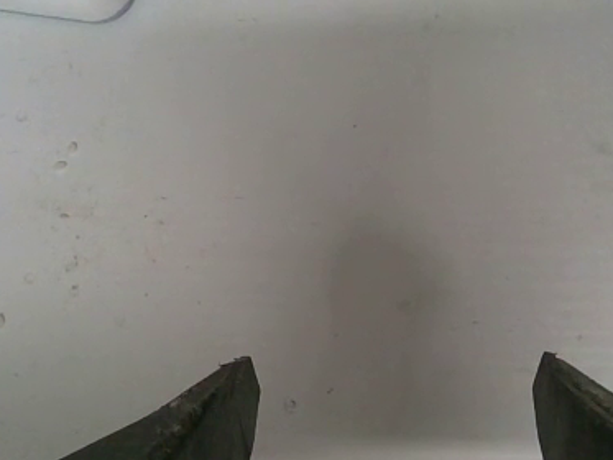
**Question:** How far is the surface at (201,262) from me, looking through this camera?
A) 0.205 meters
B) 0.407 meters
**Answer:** A

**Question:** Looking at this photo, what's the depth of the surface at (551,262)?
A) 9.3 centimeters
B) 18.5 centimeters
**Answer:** B

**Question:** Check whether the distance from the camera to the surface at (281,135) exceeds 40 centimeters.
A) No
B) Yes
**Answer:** A

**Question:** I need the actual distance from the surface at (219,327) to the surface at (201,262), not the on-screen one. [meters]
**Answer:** 0.022 meters

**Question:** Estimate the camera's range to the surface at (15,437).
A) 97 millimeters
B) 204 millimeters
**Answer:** B

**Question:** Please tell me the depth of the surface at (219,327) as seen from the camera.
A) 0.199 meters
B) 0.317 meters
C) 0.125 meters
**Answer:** A

